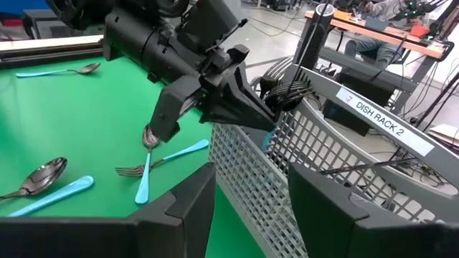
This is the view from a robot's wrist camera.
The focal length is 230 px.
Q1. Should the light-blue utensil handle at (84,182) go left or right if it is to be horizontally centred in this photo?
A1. right

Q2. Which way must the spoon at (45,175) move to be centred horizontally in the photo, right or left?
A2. right

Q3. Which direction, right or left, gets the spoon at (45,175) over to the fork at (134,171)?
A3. right

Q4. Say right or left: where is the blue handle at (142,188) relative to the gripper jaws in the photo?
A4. left

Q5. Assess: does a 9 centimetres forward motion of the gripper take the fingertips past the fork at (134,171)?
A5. no

